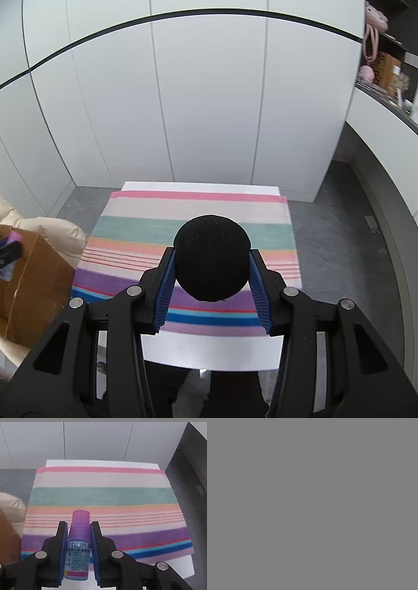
Is the grey floor @ <0, 480> more in the foreground than the small white table @ <182, 566>?
[A] Yes
[B] No
Answer: B
How much larger is the depth of the spot at pixel <81, 508> than that of the bottle @ <78, 548>?
[A] 0.388m
[B] 0.552m
Answer: A
Give the depth of the spot at pixel <42, 497> relative to the camera.
[A] 0.234m
[B] 0.342m
[C] 0.498m
Answer: C
depth of the spot at pixel <4, 499>
[A] 0.397m
[B] 0.592m
[C] 0.266m
[D] 0.883m
Answer: A
Tell which is farther away: the spot at pixel <66, 454> or the striped towel @ <102, 495>.
[A] the spot at pixel <66, 454>
[B] the striped towel @ <102, 495>
Answer: A
how about the spot at pixel <114, 482>, is it farther than 0.3m from the camera
[A] No
[B] Yes
Answer: B
Distance from camera: which is greater, the spot at pixel <62, 554> or the spot at pixel <68, 454>?
[A] the spot at pixel <62, 554>
[B] the spot at pixel <68, 454>
Answer: B
how far is it the small white table @ <182, 566> to the spot at pixel <62, 554>
[A] 0.249m
[B] 0.123m
[C] 0.504m
Answer: C
